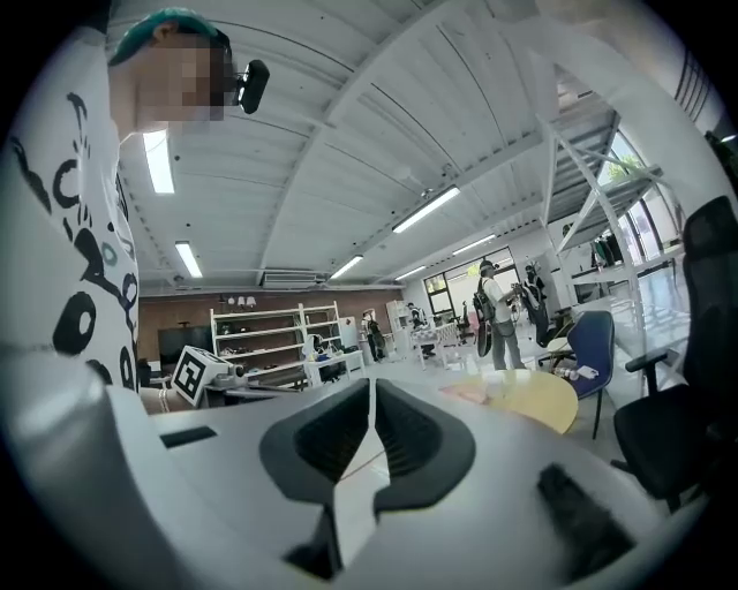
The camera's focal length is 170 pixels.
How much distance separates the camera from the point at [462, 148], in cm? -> 167.1 centimeters
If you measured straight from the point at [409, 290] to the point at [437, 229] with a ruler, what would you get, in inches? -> 79.8 inches
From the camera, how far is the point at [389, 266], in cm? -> 509.8 centimeters
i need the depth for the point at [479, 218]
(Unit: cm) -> 359.1 centimeters
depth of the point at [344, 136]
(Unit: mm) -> 1393 millimeters
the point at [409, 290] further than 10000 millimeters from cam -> No
